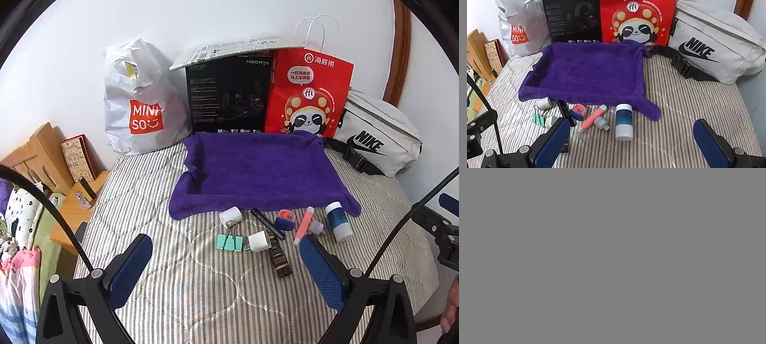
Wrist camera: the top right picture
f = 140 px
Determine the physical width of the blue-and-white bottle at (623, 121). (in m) ~0.037 meters
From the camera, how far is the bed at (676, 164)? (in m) ~0.246 meters
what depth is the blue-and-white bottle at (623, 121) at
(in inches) ~11.1 inches
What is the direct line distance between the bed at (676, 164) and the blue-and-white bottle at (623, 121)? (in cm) ~14.2 centimeters
